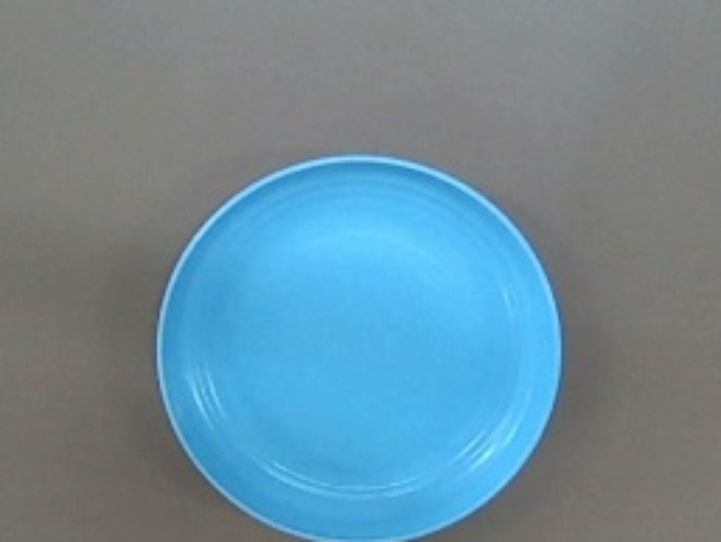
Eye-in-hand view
Query: Any idea how far pixel (239, 534) is from pixel (265, 520)?
A: 3.8 centimeters B: 5.6 centimeters
Result: A
Query: Judging from the image, how far is pixel (469, 80) from pixel (377, 130)?
A: 2.7 centimeters B: 1.4 centimeters C: 5.0 centimeters D: 9.4 centimeters
Result: C
Query: If I'm looking through this camera, how far away is pixel (590, 299)?
A: 39.2 centimeters B: 55.1 centimeters C: 77.5 centimeters D: 108.9 centimeters
Result: B
Query: What is the distance between pixel (590, 299) and pixel (461, 7), measured point to point?
A: 15.6 centimeters B: 28.6 centimeters
Result: A
Query: Along the viewing direction, how far away is pixel (461, 7)?
A: 52.5 centimeters B: 25.1 centimeters C: 109.9 centimeters
Result: A
Query: Depth estimate for pixel (377, 130), please.
A: 80.4 centimeters B: 53.5 centimeters
Result: B
Query: How far back from the lens is pixel (99, 293)?
A: 78.6 centimeters B: 38.3 centimeters C: 26.7 centimeters D: 54.9 centimeters
Result: D
Query: camera to pixel (469, 80) distance pls
A: 53.1 centimeters B: 78.8 centimeters
Result: A
